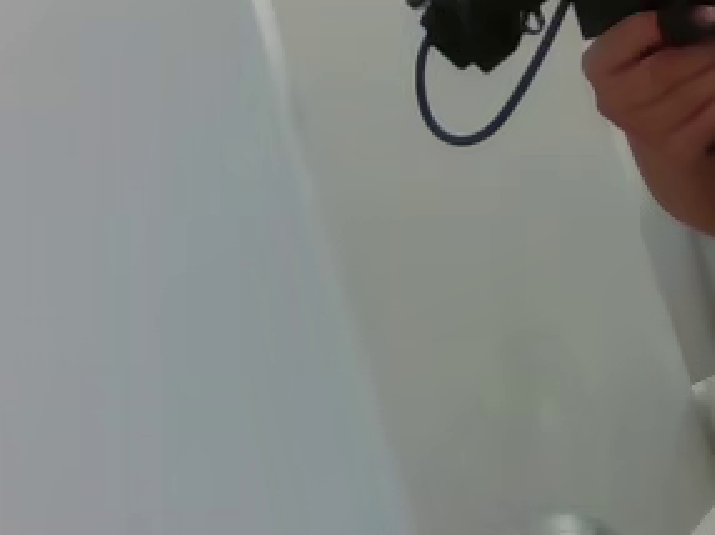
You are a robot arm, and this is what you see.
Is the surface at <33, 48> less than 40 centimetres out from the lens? Nope.
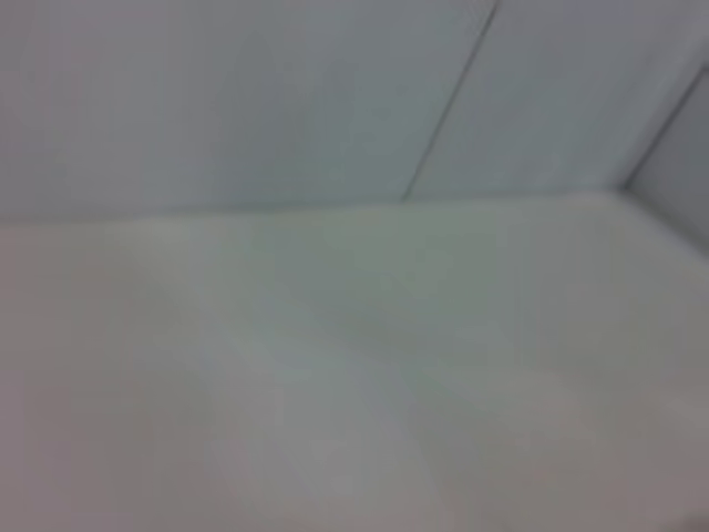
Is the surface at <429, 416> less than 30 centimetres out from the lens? Nope.
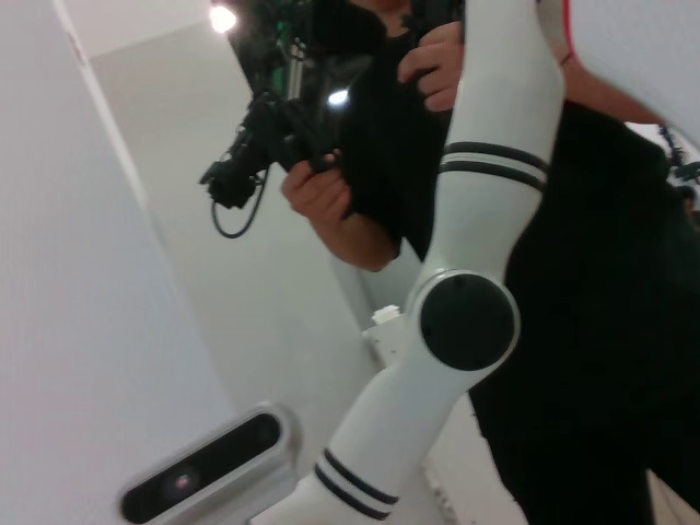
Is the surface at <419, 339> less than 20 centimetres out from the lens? Nope.
